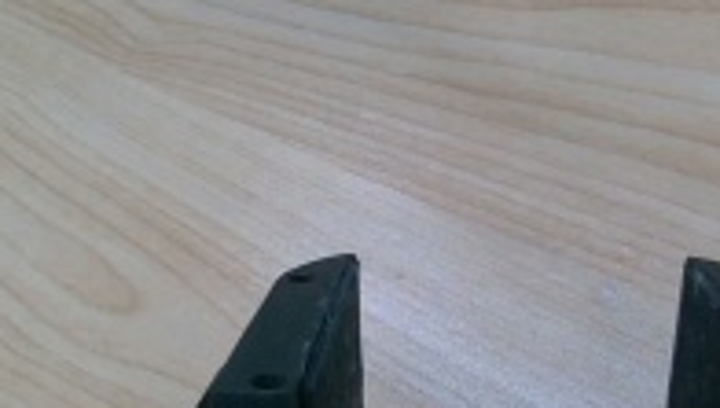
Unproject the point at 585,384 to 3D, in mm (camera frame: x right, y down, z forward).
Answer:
(37, 30, 126)

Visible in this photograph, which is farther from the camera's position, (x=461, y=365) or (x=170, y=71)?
(x=170, y=71)

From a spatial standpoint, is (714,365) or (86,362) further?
(86,362)

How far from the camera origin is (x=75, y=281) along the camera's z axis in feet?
0.52

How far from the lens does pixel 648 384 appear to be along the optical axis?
0.12 metres

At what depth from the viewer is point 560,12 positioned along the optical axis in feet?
0.63

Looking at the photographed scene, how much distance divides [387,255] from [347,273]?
0.05m

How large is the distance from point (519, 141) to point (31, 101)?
4.48 inches

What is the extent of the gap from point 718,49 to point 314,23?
95 mm

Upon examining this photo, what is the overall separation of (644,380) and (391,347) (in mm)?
43

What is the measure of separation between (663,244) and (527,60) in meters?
0.06

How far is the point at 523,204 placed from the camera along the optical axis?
154 mm

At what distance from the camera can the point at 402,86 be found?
18.2cm

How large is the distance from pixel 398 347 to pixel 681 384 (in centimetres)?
5.3

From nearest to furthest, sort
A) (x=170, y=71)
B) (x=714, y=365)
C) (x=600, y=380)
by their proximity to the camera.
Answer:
(x=714, y=365) < (x=600, y=380) < (x=170, y=71)

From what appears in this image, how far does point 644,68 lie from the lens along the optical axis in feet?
0.57

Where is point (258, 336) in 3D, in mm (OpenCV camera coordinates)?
(-10, 14, 84)

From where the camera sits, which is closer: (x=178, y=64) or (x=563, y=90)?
(x=563, y=90)

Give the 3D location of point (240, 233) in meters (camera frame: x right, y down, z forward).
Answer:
(-0.023, 0.006, 0.160)

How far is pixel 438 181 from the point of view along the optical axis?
0.16 m

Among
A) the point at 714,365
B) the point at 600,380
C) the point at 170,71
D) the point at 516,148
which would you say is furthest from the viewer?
the point at 170,71

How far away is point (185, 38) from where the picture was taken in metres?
0.21

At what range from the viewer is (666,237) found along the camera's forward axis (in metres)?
0.14
